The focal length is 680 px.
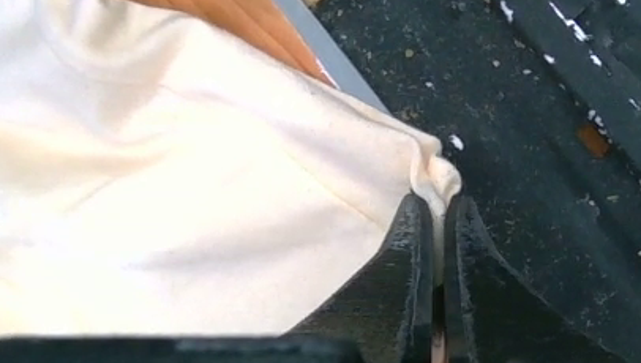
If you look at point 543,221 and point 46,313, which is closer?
point 543,221

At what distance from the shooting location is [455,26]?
16.4 cm

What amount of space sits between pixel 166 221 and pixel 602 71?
108 millimetres

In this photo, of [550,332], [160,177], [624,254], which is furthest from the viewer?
[160,177]

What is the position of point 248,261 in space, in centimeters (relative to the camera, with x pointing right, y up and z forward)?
(-1.6, -1.9, 17.1)

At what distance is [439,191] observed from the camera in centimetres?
14.2

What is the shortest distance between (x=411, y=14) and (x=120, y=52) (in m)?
0.070

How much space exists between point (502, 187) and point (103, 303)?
10.4cm

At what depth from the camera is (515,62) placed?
0.520ft

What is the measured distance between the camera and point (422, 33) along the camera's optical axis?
168 millimetres

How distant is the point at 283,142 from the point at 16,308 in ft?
0.288

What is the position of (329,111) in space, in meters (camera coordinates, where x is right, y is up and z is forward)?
(0.002, 0.016, 0.155)

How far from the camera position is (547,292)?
161mm

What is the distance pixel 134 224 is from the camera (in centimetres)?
17.8

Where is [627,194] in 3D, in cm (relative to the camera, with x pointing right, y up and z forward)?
(7.2, -0.3, 15.1)

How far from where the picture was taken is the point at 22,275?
0.193 meters

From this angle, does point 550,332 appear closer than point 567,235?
Yes

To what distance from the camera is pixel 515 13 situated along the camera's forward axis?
0.138 m

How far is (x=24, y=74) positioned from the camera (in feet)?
0.589

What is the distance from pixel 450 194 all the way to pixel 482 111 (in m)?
0.032

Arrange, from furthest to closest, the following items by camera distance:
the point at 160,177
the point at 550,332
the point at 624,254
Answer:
the point at 160,177
the point at 624,254
the point at 550,332

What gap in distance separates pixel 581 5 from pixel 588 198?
1.89 inches
